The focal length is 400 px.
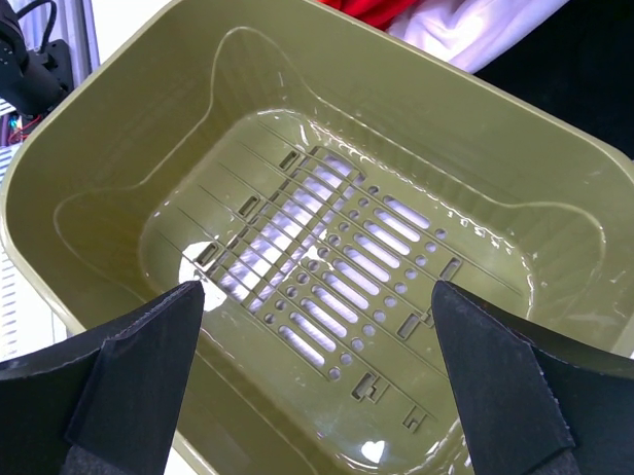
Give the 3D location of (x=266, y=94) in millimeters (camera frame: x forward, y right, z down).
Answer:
(424, -54, -151)

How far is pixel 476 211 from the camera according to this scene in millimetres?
358

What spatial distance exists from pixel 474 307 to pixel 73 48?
2.139 ft

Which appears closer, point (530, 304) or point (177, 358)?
point (177, 358)

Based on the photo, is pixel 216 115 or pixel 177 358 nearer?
pixel 177 358

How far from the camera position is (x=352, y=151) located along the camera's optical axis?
0.414 m

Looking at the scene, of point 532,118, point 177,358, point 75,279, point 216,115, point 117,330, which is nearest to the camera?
point 117,330

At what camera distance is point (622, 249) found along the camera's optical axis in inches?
8.85

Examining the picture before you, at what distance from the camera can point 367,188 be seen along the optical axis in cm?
40.1

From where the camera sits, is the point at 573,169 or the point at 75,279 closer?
the point at 573,169

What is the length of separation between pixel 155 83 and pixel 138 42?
3.7 cm

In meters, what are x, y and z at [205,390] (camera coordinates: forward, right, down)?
(0.283, -0.079, 0.108)

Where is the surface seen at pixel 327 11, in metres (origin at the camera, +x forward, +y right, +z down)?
(0.289, 0.008, -0.163)

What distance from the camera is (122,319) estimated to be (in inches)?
4.15

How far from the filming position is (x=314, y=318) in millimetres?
367

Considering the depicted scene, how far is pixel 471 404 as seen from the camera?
11.1 centimetres

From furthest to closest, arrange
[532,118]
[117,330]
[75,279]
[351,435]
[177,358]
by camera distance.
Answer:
[351,435] > [75,279] > [532,118] > [177,358] > [117,330]

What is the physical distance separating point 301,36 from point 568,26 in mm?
217

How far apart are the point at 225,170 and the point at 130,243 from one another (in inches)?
4.76

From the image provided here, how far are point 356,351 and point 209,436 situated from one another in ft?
0.514

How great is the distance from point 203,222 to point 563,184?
31.7cm

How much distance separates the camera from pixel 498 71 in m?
0.374

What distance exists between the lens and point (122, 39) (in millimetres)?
551
